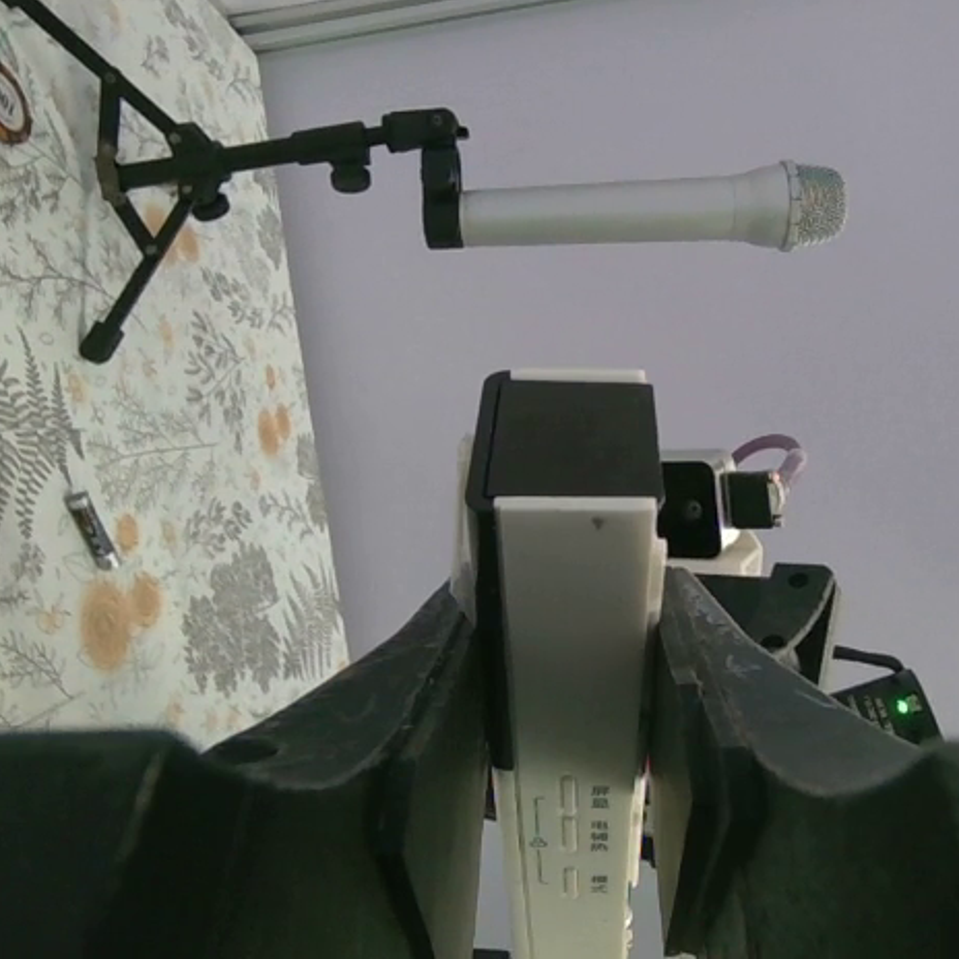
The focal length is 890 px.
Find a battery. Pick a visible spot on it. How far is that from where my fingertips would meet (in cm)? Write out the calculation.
Where the fingertips would meet: pixel (580, 584), depth ≈ 14.9 cm
Battery: pixel (81, 505), depth ≈ 43.3 cm
Ahead = object depth − fingertip depth = 43.3 − 14.9 = 28.4 cm
Right of the fingertips ≈ -24.9 cm
Down from the fingertips ≈ -0.3 cm
Straight-line distance = √(ahead² + right² + down²) = √(28.4² + (-24.9)² + (-0.3)²) = 37.8 cm
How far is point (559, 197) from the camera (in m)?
0.49
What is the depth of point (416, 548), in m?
0.84
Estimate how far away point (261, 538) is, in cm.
66.2
